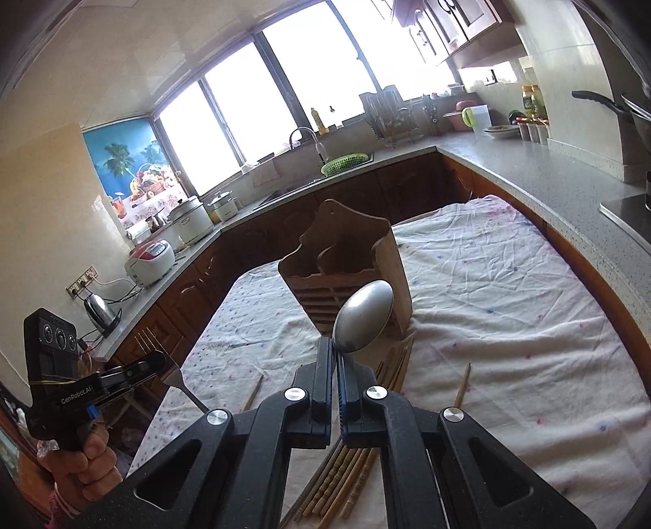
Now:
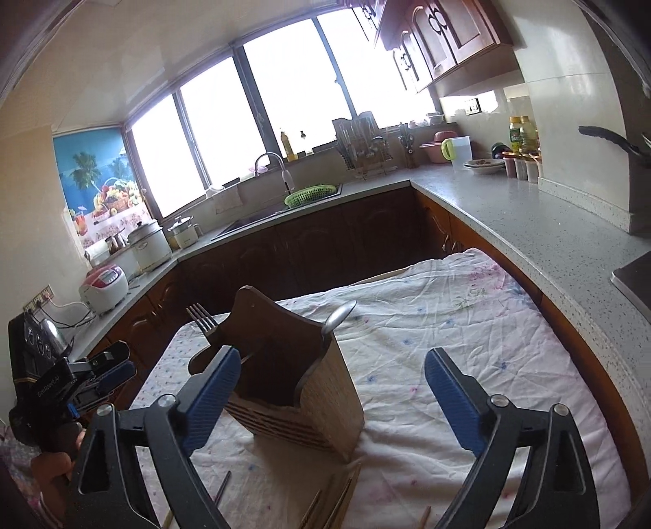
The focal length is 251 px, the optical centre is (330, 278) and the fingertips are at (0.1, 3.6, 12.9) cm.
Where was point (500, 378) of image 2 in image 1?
[513, 277]
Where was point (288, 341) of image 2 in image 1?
[358, 235]
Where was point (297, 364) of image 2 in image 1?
[365, 251]
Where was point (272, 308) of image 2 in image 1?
[347, 211]
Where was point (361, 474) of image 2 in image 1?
[414, 345]
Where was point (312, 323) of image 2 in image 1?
[375, 218]
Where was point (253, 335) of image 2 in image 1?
[333, 235]
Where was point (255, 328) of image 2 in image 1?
[334, 230]
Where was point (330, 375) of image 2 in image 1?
[391, 252]
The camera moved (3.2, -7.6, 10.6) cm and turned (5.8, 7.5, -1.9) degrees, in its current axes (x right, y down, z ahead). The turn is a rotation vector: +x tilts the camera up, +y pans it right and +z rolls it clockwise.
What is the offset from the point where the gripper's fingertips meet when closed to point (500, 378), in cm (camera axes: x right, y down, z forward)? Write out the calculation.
Match in image 1: (513, 277)
Lens distortion: too large to triangulate
Depth by eye ≈ 22.2 cm
Right of the camera ≈ 19.4 cm
Down from the camera ≈ 11.5 cm
From the fingertips = (right, down, depth) - fingertips = (19.4, 11.5, 22.2) - (0.1, 3.6, 12.9) = (19.3, 7.9, 9.3) cm
Between the fingers? no
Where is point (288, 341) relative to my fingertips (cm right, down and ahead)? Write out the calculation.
Match in image 1: (358, 235)
Lens distortion: small
Without the rotation = (358, 235) rotated by (-5.8, -7.5, 1.9) degrees = (326, 261)
Disparity in y = 261 - 341 = -80 px
Pixels from centre = 261 - 278 = -17 px
Depth = (focal length × move down - pixels from centre × move ahead) / disparity = (251 × (-7.6) - (-17) × 10.6) / (-80) = (-1907.6 - (-180.2)) / (-80) = -1727.4 / (-80) = 21.6 cm
Right of the camera ≈ -3.8 cm
Down from the camera ≈ 5.6 cm
From the fingertips = (right, down, depth) - fingertips = (-3.8, 5.6, 21.6) - (0.1, 3.6, 12.9) = (-3.9, 2.0, 8.7) cm
Between the fingers? no
